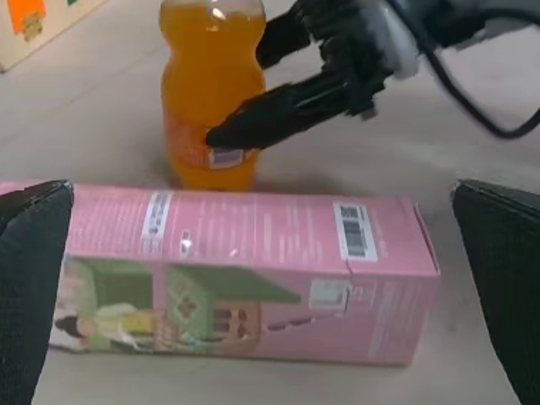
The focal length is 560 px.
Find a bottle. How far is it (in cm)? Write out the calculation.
Location: (213, 17)
Endpoints: (169, 58), (255, 58)
Size in the image = 255 − 169 = 86 px
True size ≈ 4.3 cm
Depth = focal length × true size ÷ size in the image = 560 × 4.3 ÷ 86 = 28.0 cm
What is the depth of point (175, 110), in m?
0.30
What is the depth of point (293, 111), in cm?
26.9
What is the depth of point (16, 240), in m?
0.08
